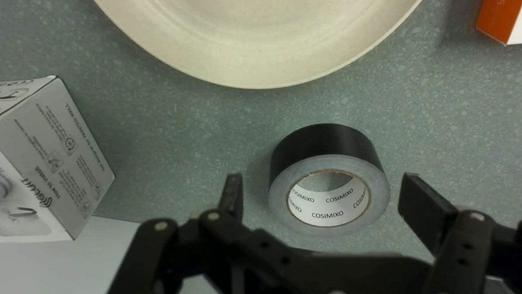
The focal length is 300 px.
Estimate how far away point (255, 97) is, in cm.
28.2
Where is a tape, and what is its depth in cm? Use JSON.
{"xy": [328, 194], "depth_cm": 35.0}
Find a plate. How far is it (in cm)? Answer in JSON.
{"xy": [253, 44], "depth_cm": 24.2}
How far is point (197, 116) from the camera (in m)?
0.298
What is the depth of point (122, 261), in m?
0.091
